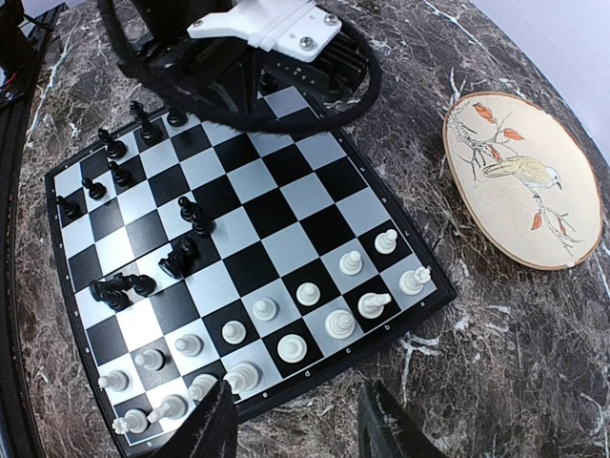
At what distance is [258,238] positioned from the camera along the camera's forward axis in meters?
0.24

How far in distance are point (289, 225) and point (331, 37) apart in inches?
5.37

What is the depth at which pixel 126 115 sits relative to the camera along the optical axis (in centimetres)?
30.8

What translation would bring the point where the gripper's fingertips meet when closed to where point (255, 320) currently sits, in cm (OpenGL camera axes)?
(-2.8, -1.0, -12.3)

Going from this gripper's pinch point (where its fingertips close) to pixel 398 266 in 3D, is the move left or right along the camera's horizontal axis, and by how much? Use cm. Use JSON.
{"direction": "right", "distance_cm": 7.5}

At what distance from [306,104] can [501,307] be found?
0.25 m

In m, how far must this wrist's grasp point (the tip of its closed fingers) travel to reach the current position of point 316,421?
0.14

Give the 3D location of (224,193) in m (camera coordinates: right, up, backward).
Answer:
(-0.056, 0.029, -0.252)

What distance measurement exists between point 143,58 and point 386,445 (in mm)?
213

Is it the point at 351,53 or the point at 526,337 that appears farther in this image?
the point at 526,337

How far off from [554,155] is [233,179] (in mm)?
336

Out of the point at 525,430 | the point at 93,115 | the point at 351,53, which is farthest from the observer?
the point at 93,115

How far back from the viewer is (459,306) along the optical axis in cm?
23.4

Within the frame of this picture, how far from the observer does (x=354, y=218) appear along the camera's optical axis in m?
0.24

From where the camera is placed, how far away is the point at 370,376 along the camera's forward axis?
21.7 cm

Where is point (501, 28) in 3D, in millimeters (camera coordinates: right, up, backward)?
(329, 321, -382)

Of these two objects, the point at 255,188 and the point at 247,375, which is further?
the point at 255,188

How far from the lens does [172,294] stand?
0.730 ft

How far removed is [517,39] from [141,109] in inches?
21.20

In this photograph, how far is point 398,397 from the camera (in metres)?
0.21

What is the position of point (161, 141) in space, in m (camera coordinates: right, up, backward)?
(-0.122, 0.080, -0.272)

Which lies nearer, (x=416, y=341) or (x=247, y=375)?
(x=247, y=375)

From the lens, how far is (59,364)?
0.702 ft

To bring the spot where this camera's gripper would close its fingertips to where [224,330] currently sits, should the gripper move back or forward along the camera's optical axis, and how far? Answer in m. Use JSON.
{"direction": "forward", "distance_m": 0.115}

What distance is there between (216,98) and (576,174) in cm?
36.5

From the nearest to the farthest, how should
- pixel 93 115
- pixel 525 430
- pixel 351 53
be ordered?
pixel 351 53
pixel 525 430
pixel 93 115

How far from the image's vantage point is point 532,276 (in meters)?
0.24
